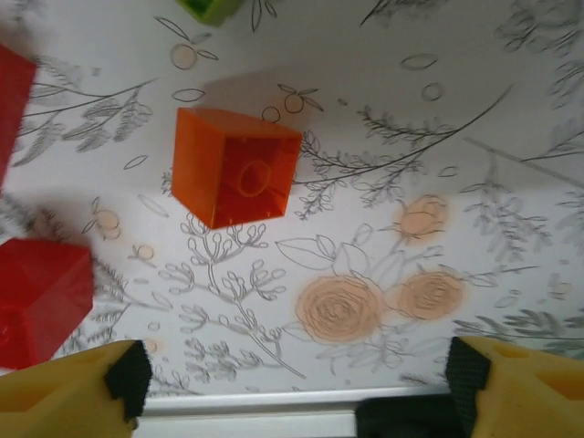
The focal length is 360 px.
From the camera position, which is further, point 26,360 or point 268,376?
point 268,376

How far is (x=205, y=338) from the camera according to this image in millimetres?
173

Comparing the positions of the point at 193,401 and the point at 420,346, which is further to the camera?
the point at 193,401

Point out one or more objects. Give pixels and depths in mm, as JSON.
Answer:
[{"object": "orange brick", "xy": [235, 166], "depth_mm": 110}, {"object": "red brick", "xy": [41, 296], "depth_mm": 122}]

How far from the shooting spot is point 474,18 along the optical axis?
0.367ft

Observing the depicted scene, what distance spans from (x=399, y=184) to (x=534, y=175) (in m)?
0.051

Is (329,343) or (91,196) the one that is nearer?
(91,196)

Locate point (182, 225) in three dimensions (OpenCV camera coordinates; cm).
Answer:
(-4.6, 0.3, 14.7)

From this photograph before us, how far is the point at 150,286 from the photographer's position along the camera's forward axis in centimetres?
16.1

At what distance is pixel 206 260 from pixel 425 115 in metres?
0.104

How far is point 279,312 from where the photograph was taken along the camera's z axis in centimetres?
16.5

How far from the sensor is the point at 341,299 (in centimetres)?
16.0

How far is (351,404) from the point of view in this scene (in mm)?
190

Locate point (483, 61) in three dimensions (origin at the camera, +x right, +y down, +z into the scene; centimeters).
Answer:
(6.3, -5.2, 11.7)

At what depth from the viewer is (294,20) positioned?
0.374 feet

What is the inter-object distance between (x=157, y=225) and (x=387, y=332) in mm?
115

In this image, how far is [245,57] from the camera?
11.9cm

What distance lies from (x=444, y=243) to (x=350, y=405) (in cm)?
10.6
